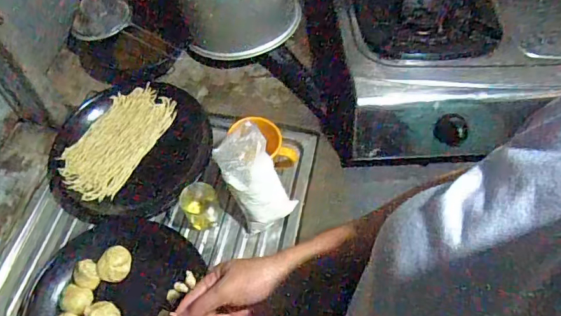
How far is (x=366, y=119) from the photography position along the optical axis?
0.683m

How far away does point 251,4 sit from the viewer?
0.751 metres

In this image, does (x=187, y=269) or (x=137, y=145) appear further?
(x=137, y=145)

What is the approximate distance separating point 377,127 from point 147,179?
1.199 ft

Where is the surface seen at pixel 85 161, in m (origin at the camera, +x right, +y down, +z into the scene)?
(-0.315, 0.005, 0.707)

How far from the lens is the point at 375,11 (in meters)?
0.738

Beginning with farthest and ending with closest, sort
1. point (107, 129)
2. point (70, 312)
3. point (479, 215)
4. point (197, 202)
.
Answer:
point (107, 129), point (197, 202), point (70, 312), point (479, 215)

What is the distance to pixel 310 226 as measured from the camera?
2.378 ft

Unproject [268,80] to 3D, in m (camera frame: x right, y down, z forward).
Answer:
(-0.023, -0.139, 0.802)

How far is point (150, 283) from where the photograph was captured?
61.5cm

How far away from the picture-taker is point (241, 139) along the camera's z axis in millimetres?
623

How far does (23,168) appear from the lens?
70.1 centimetres

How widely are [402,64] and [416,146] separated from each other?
0.125 meters

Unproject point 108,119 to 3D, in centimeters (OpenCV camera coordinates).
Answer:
(-29.3, -6.5, 74.5)

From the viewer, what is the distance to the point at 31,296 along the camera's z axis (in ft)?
1.921

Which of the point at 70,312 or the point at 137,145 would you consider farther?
the point at 137,145

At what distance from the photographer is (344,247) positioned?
443 mm

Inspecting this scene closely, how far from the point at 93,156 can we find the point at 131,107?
0.106 metres

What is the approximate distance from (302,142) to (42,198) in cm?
41.5

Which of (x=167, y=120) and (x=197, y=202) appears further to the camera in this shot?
(x=167, y=120)

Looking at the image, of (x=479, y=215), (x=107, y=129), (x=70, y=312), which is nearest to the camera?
(x=479, y=215)

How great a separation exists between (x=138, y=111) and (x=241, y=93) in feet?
0.596

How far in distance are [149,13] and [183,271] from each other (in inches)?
17.57
